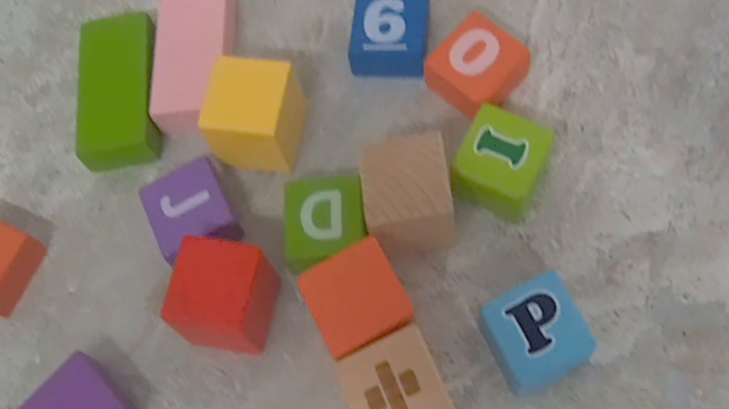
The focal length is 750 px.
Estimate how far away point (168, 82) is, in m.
0.299
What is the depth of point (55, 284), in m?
0.290
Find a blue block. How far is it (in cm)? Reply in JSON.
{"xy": [538, 333], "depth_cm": 23.9}
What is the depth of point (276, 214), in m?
0.286
